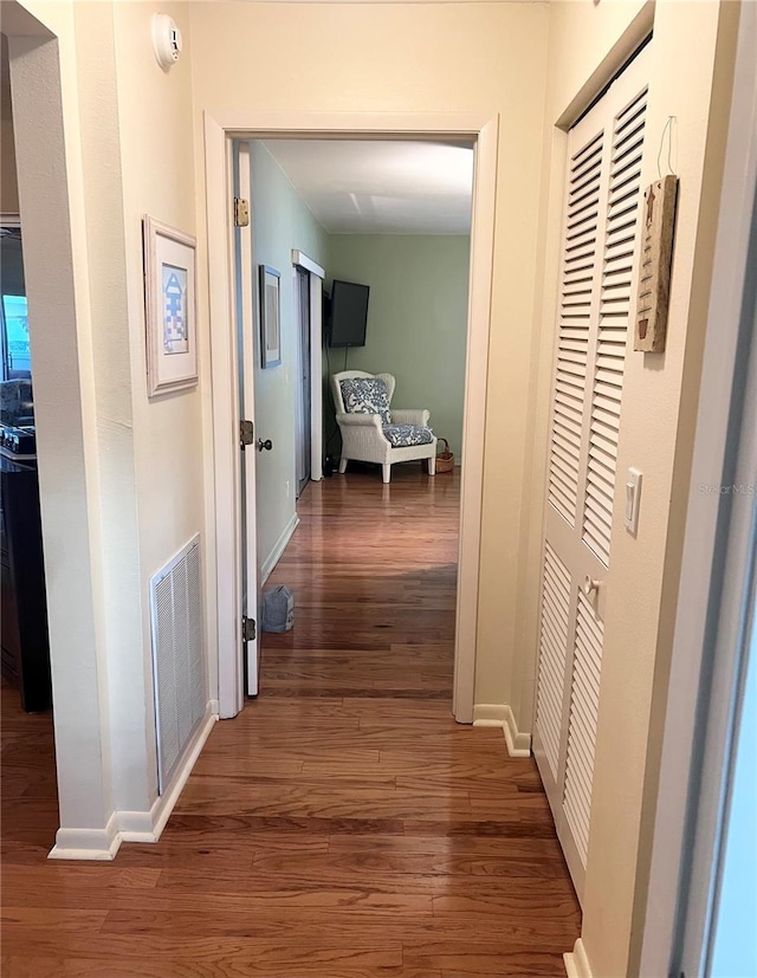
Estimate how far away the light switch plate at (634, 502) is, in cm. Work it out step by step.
Endpoints: (635, 469), (630, 534)
Real size ≈ 12.0 cm
Size in the image = √((635 - 630)² + (534 - 469)²) = 65 px
Focal length ≈ 740 px
Distance from the camera = focal length × real size / size in the image = 740 × 12.0 / 65 = 136.6 cm
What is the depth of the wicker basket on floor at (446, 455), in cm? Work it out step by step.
Endpoints: (444, 438), (444, 473)
Real size ≈ 36.6 cm
Size in the image = 473 - 438 = 35 px
Distance from the camera = focal length × real size / size in the image = 740 × 36.6 / 35 = 773.8 cm
